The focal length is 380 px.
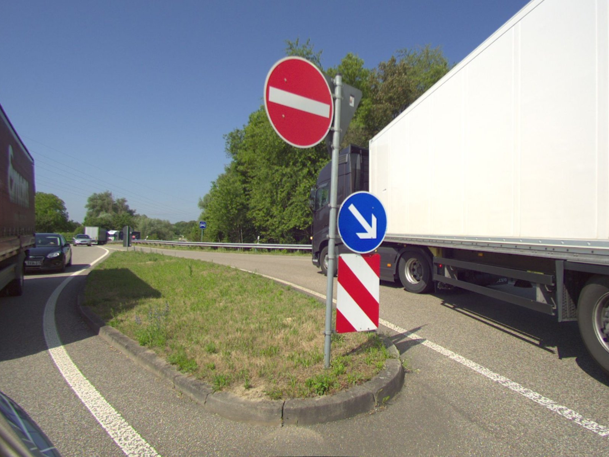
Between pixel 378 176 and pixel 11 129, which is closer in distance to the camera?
pixel 11 129

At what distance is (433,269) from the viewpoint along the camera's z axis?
27.5ft

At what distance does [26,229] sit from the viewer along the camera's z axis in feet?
31.7

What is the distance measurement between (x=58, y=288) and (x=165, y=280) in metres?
2.90

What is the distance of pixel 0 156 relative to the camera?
261 inches

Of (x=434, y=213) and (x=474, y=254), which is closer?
(x=474, y=254)

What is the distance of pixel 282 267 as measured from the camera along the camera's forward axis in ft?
52.9

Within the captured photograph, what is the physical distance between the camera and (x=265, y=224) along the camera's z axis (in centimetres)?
3987

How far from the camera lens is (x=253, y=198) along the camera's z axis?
41.3 metres

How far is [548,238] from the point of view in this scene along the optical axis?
4157mm

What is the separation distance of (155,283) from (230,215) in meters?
30.4

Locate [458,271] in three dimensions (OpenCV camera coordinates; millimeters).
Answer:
(3121, 845, 7589)

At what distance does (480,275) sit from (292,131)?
414 centimetres

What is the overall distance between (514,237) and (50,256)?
15153mm

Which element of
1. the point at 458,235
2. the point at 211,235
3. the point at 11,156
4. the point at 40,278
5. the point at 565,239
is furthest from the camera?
the point at 211,235

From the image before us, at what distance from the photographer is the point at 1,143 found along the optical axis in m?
6.65

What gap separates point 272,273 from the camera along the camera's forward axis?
1324 centimetres

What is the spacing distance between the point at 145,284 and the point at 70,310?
8.14 feet

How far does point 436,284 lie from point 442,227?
182 cm

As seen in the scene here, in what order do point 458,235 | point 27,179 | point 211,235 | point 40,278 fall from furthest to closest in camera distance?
point 211,235, point 40,278, point 27,179, point 458,235

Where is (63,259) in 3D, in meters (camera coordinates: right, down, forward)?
(-9.08, 1.14, 14.66)

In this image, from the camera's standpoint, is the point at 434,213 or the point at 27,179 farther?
the point at 27,179

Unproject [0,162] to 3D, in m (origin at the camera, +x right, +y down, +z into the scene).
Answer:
(-5.08, -1.09, 6.54)
